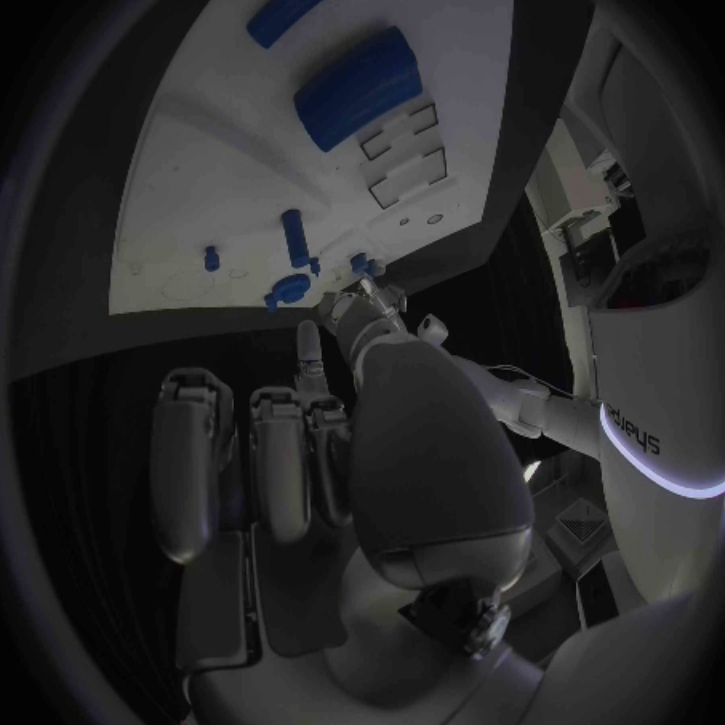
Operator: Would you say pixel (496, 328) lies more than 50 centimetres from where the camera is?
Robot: Yes
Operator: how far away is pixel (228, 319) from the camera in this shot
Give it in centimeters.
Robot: Approx. 36.5 centimetres
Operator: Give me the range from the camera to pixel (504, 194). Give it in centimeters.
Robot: Approx. 24.7 centimetres
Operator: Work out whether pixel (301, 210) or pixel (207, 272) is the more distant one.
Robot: Pixel (207, 272)
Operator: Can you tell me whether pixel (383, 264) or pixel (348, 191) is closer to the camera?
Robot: Pixel (348, 191)
